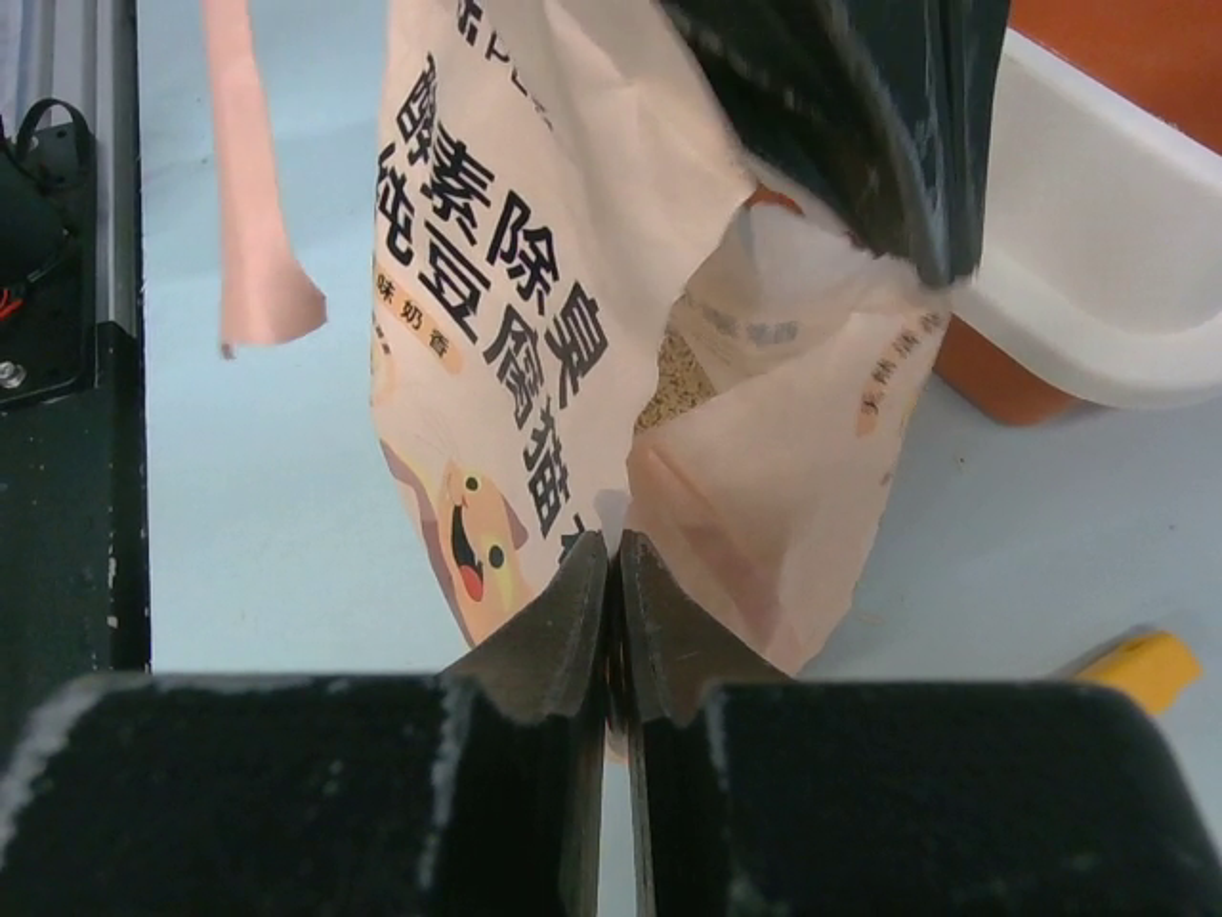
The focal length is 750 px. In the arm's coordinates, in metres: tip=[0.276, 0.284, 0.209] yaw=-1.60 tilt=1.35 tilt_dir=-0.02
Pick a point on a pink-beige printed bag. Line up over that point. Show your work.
Pink-beige printed bag: at (569, 237)
Going straight down, the gripper lands at: (632, 701)
Gap right in the picture ~ -0.008 m
Gap up in the picture ~ 0.061 m
Picture right, in the arm's axes = (cos(yaw), sin(yaw)) = (cos(-1.60), sin(-1.60)) = (-0.029, -1.000)
Picture up, in the arm's axes = (-sin(yaw), cos(yaw)) = (1.000, -0.029)
Move = gap right * picture right + gap up * picture up = -0.008 * (-0.029, -1.000) + 0.061 * (1.000, -0.029) = (0.061, 0.006) m
Target = tip + move = (0.276, 0.284) + (0.061, 0.006) = (0.337, 0.290) m
Distance to move = sqrt(0.061**2 + 0.006**2) = 0.061 m
Lined up before moving (within 0.02 m)? 0.061 >= 0.02, so no
